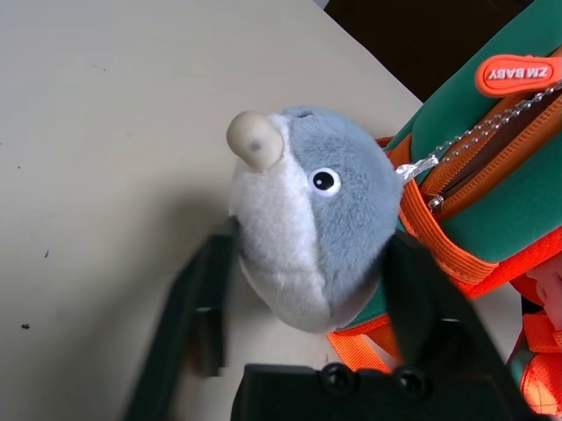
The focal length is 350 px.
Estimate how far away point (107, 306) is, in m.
0.177
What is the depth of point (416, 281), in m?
0.095
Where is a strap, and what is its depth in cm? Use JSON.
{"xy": [356, 353], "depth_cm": 23.3}
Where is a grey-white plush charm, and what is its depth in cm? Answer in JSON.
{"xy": [317, 188], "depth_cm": 11.2}
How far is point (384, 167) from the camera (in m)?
0.117
